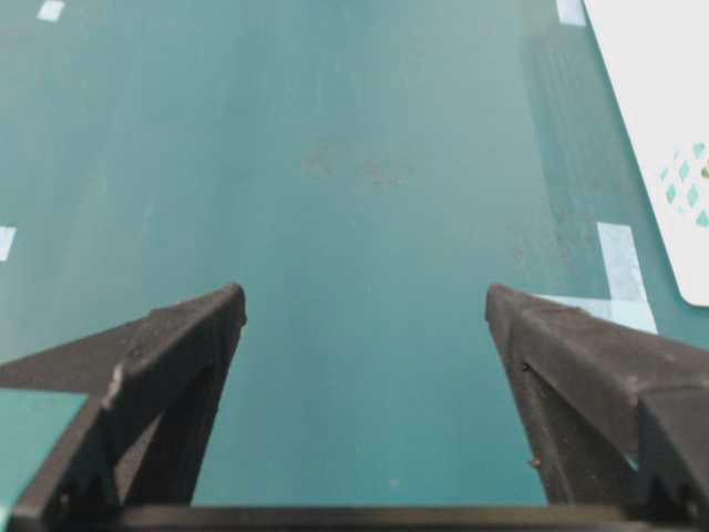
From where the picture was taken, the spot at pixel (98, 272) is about 309 millimetres away.
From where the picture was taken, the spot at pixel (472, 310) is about 327 millimetres away.
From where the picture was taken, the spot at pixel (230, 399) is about 284 millimetres away.
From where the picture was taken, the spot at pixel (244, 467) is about 269 millimetres away.
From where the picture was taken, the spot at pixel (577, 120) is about 415 millimetres away.
